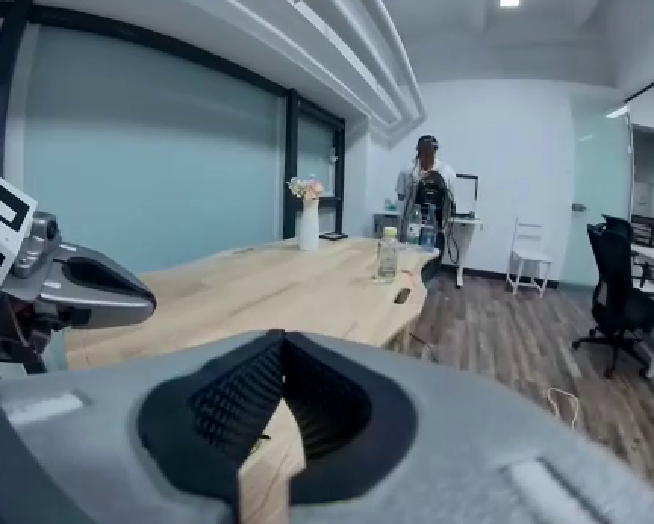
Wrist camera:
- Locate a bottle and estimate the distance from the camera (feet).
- (388, 256), 2.4 feet
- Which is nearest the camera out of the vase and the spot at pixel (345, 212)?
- the vase
